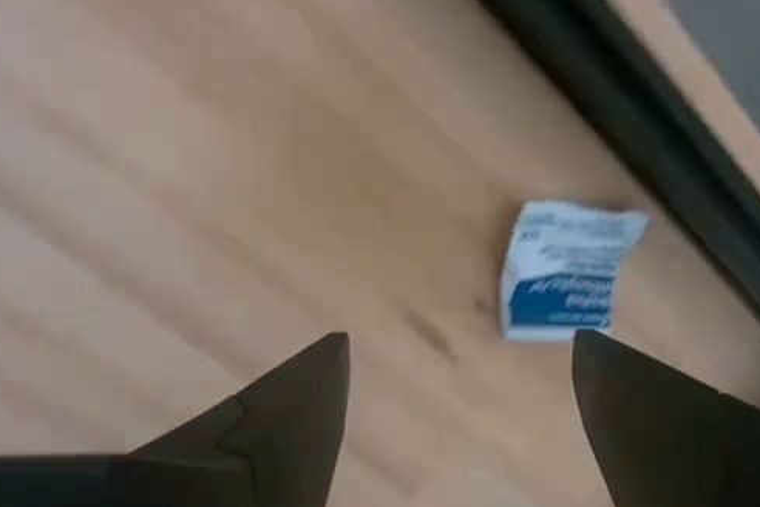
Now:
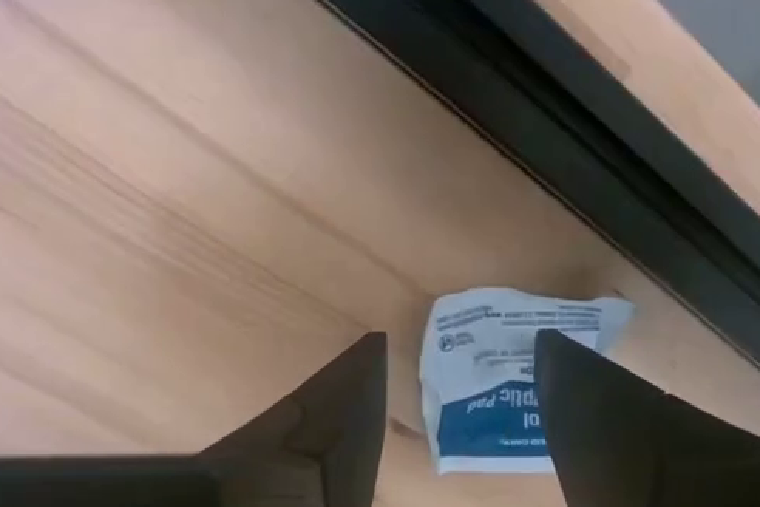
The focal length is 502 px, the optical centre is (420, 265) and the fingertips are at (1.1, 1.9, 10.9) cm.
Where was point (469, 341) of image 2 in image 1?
[539, 237]
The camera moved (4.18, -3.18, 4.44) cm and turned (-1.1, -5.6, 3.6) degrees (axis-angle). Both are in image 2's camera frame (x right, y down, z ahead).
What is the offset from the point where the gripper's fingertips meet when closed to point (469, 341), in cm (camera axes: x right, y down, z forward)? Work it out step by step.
Match in image 1: (539, 237)
Lens distortion: small
Without the rotation = (539, 237) rotated by (1.1, 5.6, -3.6) degrees = (590, 217)
Shift in y = 217 - 341 = -124 px
Pixels from centre = 217 - 265 = -48 px
Depth = (focal length * move down - pixels from centre * move ahead) / shift = (502 * (-3.18) - (-48) * 4.44) / (-124) = (-1596.36 - (-213.12)) / (-124) = -1383.24 / (-124) = 11.2 cm
Right of the camera = (x - centre x) * depth / focal length = (469 - 420) * 11.2 / 502 = 1.1 cm
Down from the camera = (y - centre y) * depth / focal length = (341 - 265) * 11.2 / 502 = 1.7 cm
From the fingertips = (right, down, depth) - fingertips = (1.1, 1.7, 11.2) - (1.1, 1.9, 10.9) = (0.0, -0.2, 0.3) cm
Between the fingers? yes
